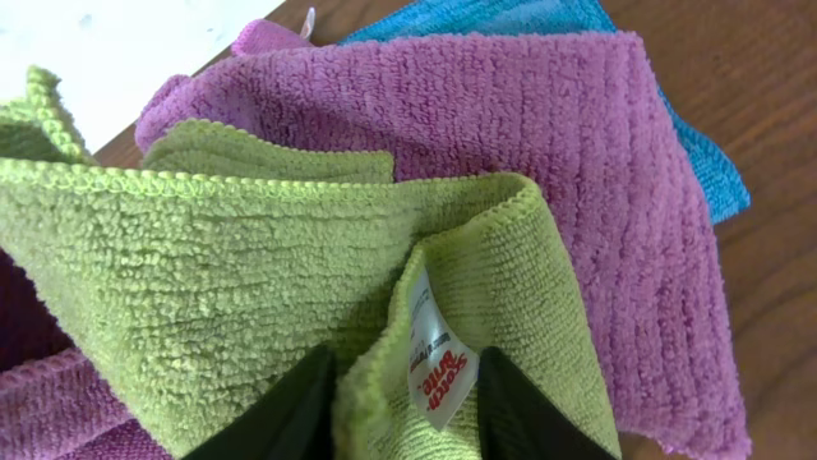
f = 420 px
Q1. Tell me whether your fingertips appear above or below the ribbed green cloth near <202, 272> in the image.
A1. below

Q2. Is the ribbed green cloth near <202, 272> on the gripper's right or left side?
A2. left

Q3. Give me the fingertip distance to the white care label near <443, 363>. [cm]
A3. 1.3

